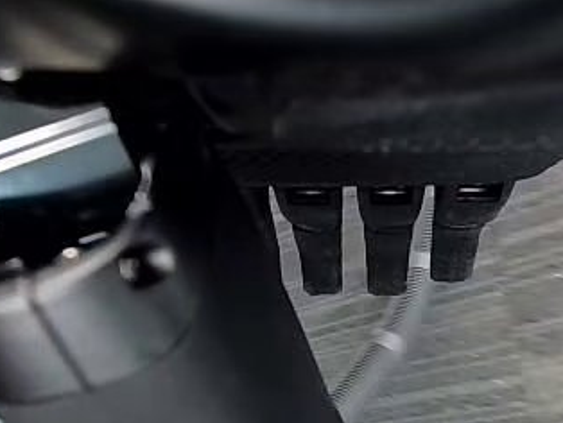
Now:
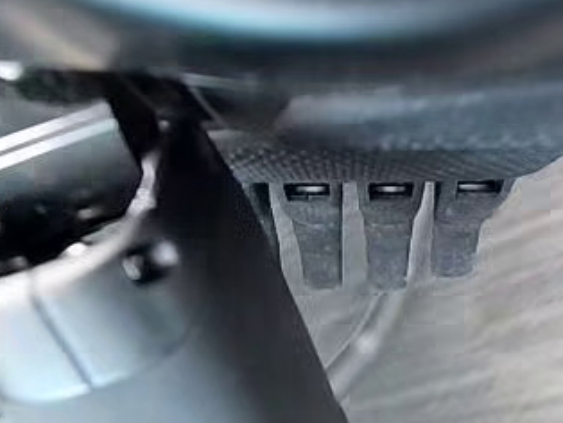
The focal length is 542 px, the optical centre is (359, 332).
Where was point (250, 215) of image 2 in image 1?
on the gripper
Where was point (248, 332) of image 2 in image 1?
on the gripper
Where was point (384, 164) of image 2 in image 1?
on the gripper
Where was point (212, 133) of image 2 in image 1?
on the gripper
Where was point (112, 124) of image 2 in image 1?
on the gripper
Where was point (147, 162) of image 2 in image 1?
on the gripper
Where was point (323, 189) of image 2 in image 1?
on the gripper
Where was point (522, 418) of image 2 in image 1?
out of view
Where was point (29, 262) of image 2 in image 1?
on the gripper
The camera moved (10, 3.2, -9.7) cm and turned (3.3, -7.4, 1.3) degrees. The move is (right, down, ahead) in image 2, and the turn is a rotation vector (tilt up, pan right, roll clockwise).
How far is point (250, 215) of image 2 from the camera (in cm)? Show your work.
Same point in image 1: it moves with the camera, so can't triangulate
Estimated depth ≈ 7.1 cm
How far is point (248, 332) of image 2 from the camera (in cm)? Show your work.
Same point in image 1: it moves with the camera, so can't triangulate
Estimated depth ≈ 6.5 cm
